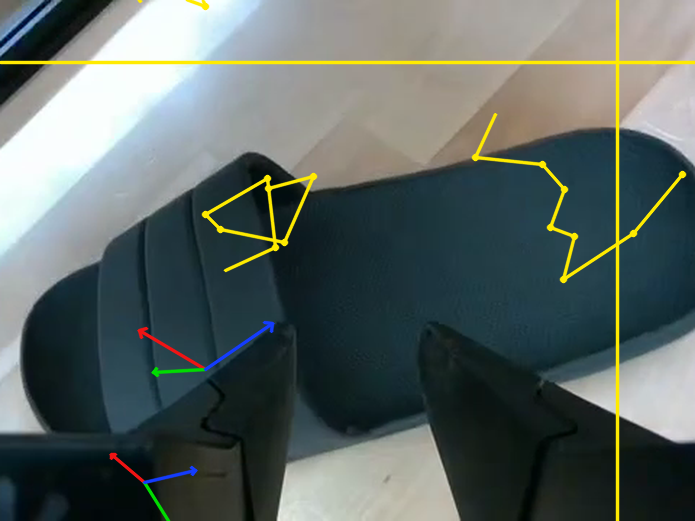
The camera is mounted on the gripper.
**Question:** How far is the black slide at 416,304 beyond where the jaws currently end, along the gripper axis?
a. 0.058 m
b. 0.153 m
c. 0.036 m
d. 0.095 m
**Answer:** c.

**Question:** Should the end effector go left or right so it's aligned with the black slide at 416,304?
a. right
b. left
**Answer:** a.

